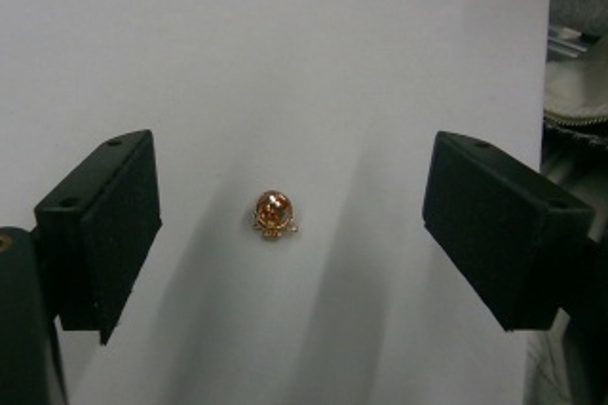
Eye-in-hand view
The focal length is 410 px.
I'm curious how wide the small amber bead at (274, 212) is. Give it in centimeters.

Something like 1.1 centimeters.

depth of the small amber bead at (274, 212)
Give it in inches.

Roughly 4.9 inches.

